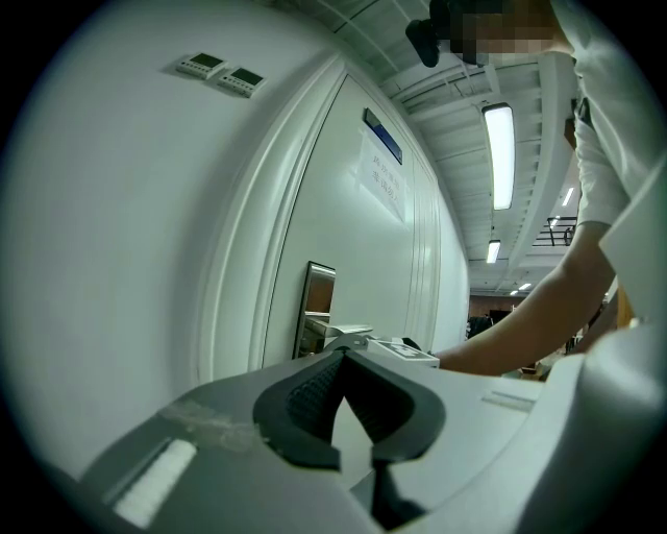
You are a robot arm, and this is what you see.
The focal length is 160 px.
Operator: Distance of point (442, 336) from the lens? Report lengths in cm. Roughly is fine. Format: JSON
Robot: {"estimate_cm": 112}
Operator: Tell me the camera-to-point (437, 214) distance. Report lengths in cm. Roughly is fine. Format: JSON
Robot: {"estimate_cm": 94}
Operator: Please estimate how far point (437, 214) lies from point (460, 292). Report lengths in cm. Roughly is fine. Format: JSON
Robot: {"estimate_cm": 150}
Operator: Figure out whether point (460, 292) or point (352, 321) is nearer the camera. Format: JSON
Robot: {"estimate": "point (352, 321)"}
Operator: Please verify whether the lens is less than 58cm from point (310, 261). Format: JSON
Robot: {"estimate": true}
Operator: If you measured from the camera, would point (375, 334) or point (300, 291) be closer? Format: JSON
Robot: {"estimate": "point (300, 291)"}
